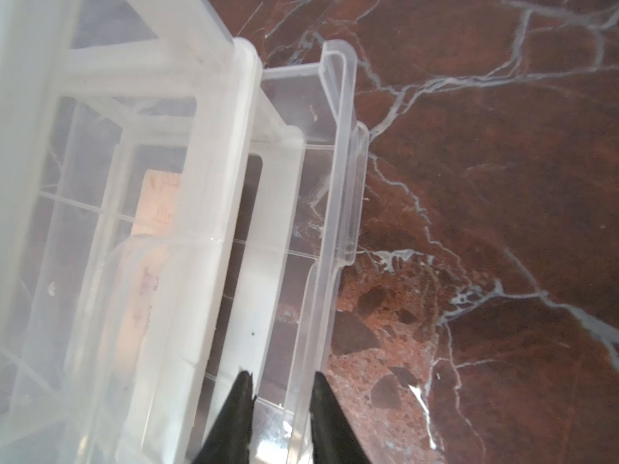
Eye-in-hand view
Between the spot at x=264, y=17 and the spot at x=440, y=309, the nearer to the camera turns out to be the spot at x=440, y=309.
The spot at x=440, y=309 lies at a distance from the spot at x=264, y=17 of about 22 centimeters.
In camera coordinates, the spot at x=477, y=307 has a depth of 14 centimeters.
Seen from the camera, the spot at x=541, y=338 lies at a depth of 13 centimeters.
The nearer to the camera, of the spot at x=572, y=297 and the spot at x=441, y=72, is the spot at x=572, y=297.
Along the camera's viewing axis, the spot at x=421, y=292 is 14 centimeters out.
